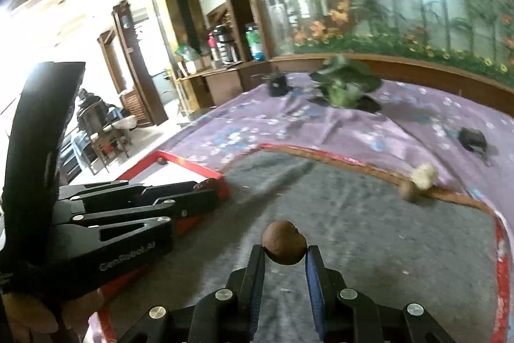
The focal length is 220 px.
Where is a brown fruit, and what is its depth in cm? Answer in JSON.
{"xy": [283, 243], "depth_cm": 11.2}
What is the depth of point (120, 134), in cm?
265.9
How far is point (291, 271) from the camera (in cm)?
19.6
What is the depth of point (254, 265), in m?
0.098
